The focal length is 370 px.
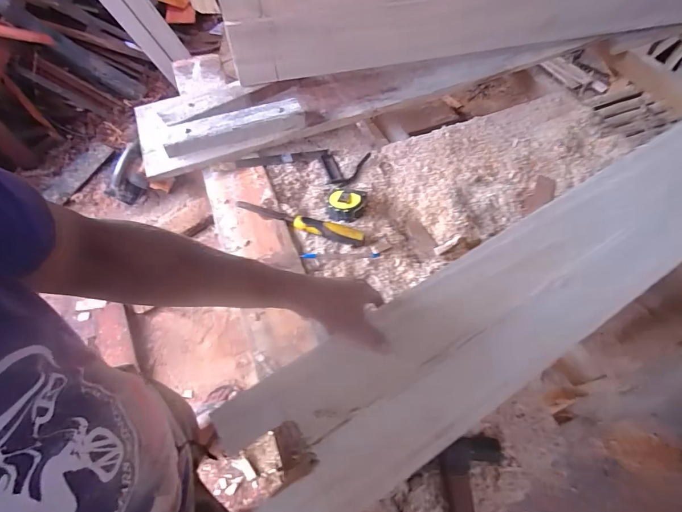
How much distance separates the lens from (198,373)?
1.34 meters

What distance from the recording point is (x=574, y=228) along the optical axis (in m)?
0.53

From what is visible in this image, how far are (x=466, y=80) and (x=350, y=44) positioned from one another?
0.32m

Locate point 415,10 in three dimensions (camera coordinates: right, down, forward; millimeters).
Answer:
(155, -510, 767)

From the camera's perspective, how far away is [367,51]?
31.00 inches

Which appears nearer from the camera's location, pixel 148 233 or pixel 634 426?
pixel 148 233

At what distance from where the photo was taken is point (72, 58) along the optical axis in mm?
1952

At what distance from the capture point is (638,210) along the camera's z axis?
55.5 cm

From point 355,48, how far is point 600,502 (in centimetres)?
143.0

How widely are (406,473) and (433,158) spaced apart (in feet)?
1.98

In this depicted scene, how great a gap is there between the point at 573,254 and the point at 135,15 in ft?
7.03

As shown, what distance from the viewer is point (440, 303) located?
46.8cm

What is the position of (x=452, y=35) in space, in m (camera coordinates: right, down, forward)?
(0.243, -0.482, 0.807)

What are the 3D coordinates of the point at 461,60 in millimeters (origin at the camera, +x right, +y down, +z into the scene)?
(298, -485, 914)

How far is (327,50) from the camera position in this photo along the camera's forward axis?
2.547 ft

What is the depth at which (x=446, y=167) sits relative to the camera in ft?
2.54

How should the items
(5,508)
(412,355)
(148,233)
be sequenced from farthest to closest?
(412,355) > (148,233) > (5,508)

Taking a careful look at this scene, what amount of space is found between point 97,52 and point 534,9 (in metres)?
2.38

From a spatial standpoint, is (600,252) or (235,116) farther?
(235,116)

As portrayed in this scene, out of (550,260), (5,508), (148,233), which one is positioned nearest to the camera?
(5,508)

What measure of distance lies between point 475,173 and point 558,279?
1.096 ft

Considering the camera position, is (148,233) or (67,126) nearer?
(148,233)

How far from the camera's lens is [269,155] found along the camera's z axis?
2.568 feet
